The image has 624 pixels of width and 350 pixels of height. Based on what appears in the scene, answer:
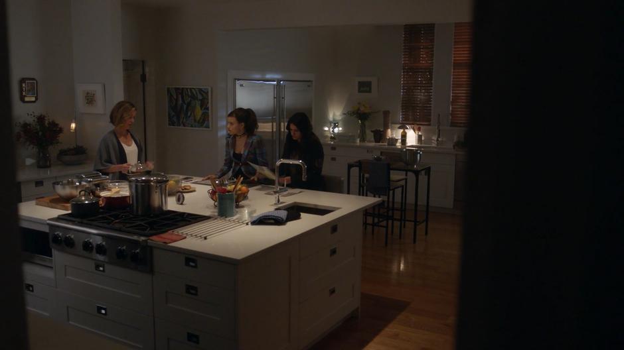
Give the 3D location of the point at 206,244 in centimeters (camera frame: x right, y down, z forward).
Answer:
(-53, 35, 289)

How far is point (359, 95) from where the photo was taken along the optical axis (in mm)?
8883

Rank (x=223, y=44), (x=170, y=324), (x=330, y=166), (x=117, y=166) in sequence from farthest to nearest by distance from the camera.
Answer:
(x=330, y=166), (x=223, y=44), (x=117, y=166), (x=170, y=324)

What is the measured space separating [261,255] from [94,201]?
3.75 feet

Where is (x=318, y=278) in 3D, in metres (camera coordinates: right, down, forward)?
(0.04, 0.63, 3.53)

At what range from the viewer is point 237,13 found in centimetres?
683

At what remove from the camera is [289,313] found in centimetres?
326

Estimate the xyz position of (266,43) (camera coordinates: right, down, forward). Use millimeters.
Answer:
(-606, -1755, 7648)

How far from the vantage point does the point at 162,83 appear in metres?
7.37

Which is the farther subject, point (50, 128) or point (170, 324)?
point (50, 128)

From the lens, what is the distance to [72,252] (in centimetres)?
329

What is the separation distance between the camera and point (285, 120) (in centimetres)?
784

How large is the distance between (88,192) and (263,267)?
4.40ft

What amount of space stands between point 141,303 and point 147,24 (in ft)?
16.2

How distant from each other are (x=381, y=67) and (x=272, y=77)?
1.92m

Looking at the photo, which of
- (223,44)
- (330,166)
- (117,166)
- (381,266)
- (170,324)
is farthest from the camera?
(330,166)

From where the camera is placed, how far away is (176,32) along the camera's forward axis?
285 inches

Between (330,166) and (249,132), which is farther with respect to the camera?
(330,166)

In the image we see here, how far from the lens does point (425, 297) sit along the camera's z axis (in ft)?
14.7

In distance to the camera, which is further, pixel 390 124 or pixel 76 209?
pixel 390 124

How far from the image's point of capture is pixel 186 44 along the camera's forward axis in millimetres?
7199

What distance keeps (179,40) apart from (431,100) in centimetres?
364

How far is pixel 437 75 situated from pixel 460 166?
5.14 ft
